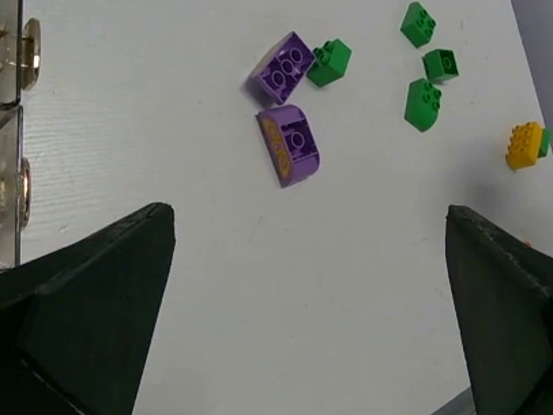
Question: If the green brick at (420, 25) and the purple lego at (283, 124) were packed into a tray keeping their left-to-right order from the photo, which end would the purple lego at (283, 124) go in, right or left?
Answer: left

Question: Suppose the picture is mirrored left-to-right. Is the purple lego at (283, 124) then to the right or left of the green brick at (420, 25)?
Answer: right

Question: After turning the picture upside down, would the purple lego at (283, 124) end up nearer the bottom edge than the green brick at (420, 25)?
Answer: no

